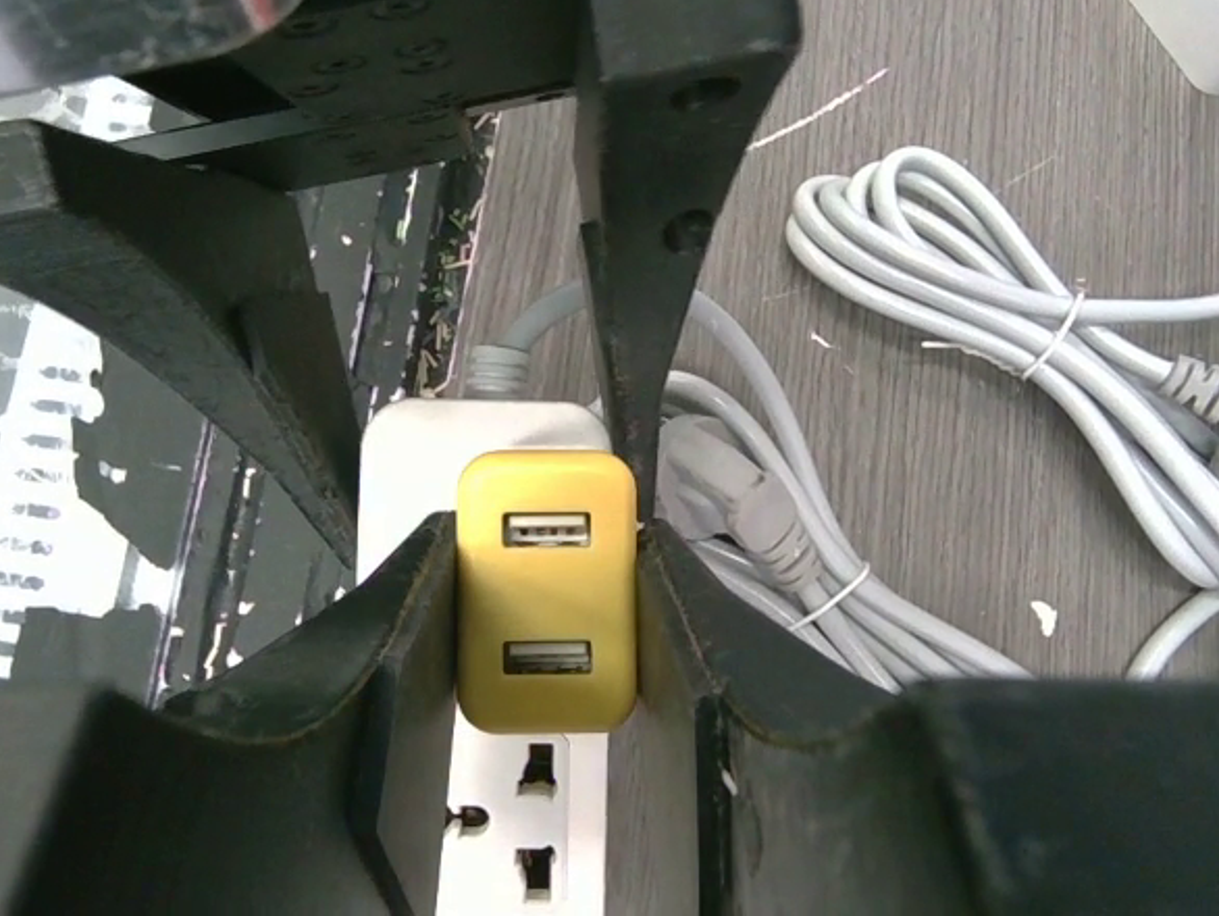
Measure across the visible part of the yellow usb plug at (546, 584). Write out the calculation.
True size ≈ 3.9 cm
Edges: (546, 450), (546, 731)
Apparent size = 731 − 450 = 281 px
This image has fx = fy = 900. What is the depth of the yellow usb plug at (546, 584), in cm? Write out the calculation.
Depth = focal length × true size / apparent size = 900 × 3.9 / 281 = 12.5 cm
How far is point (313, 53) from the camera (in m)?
0.10
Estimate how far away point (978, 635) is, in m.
0.27
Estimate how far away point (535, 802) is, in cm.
17.3
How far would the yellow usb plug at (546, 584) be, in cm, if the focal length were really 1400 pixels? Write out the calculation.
Depth = focal length × true size / apparent size = 1400 × 3.9 / 281 = 19.4 cm
